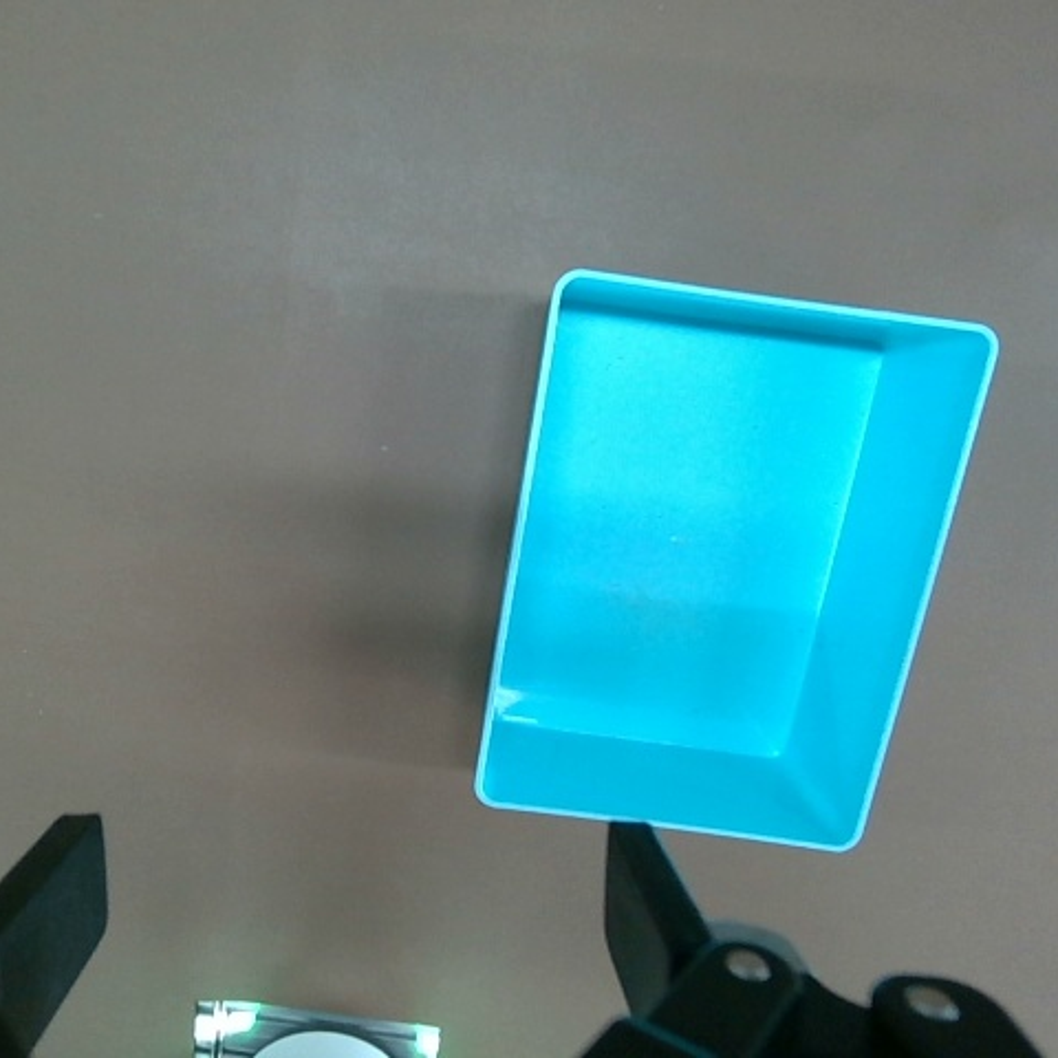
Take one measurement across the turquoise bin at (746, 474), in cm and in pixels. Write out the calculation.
Real size ≈ 25.1 cm
Edges: (516, 530), (928, 596)
Apparent size = √((928 − 516)² + (596 − 530)²) = 417 px
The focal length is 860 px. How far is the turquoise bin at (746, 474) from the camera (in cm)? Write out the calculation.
Distance = focal length × real size / apparent size = 860 × 25.1 / 417 = 51.8 cm
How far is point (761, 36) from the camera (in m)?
0.512
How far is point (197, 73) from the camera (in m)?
0.526
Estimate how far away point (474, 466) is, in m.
0.578
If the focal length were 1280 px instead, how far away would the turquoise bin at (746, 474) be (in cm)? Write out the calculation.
Distance = focal length × real size / apparent size = 1280 × 25.1 / 417 = 77.0 cm
